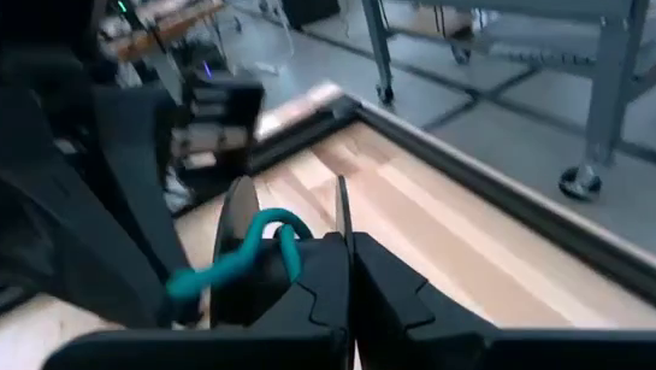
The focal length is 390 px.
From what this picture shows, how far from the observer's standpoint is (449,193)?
0.457 meters

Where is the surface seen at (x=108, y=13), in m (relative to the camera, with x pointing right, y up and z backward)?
(-0.080, 0.062, -0.137)

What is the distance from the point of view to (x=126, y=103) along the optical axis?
0.125 metres

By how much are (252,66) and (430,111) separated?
2037 millimetres

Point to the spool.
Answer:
(341, 221)

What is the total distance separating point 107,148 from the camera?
115 mm

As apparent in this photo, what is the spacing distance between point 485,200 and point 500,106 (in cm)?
171.7

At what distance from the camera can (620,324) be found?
0.299 meters

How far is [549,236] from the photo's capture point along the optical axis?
0.370 meters

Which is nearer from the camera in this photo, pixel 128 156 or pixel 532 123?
pixel 128 156

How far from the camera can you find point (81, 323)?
1.523 feet

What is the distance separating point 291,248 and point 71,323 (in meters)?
0.499

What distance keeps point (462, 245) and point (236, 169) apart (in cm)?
27.3

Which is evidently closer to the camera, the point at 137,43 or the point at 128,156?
the point at 128,156

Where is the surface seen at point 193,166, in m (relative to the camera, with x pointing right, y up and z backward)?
(-0.068, 0.009, -0.193)

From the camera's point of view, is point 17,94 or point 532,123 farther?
point 532,123

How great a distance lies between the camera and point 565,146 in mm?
1602

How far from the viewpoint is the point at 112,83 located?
0.143m
